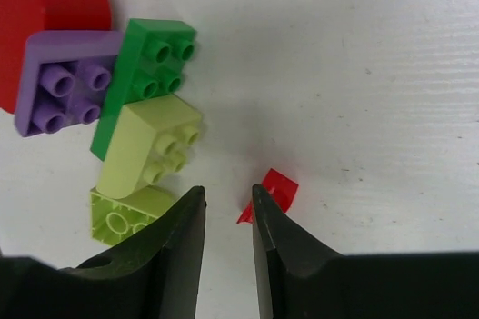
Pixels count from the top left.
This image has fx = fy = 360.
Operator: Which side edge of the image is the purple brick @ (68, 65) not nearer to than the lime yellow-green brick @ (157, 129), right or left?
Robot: right
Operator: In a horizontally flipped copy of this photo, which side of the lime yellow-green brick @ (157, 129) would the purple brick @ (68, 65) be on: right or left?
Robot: right
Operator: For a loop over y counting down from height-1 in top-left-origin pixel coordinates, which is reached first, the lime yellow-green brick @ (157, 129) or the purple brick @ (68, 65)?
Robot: the lime yellow-green brick
